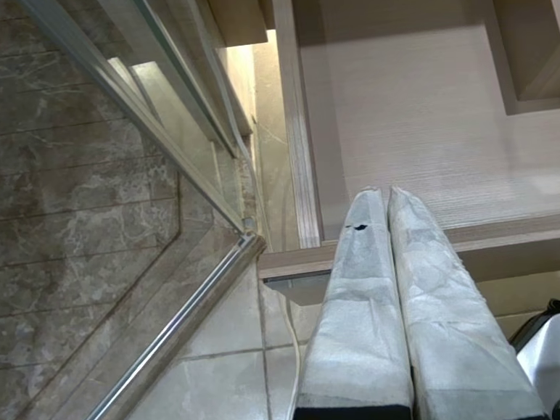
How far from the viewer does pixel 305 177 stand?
0.381m

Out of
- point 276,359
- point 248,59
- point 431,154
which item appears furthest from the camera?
point 248,59

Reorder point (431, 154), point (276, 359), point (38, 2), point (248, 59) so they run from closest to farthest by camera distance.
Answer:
point (38, 2) < point (431, 154) < point (276, 359) < point (248, 59)

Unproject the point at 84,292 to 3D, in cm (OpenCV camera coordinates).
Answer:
(-28.3, 12.2, 71.8)

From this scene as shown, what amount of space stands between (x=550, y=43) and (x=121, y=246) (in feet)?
2.054

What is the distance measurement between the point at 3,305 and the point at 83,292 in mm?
115

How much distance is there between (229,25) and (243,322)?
1.345ft

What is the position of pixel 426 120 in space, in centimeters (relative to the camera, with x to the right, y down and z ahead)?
(16.8, -10.3, 52.4)

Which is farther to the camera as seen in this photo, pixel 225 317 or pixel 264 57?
pixel 264 57

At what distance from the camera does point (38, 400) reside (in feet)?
2.242

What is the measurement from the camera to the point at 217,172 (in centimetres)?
61.5

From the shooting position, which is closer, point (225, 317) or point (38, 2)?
point (38, 2)

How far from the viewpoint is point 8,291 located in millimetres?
733

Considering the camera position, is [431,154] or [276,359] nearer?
[431,154]

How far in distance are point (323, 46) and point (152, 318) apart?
441 millimetres

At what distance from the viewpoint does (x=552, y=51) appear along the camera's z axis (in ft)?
1.417

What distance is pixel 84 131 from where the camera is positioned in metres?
0.807

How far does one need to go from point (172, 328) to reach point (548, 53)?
582 mm

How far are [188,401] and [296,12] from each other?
541 mm

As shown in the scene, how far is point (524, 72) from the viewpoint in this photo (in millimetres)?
492

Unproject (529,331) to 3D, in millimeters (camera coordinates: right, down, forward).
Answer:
(257, 126, 449)

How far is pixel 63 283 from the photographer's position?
2.383ft

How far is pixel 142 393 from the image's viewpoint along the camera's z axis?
678 mm
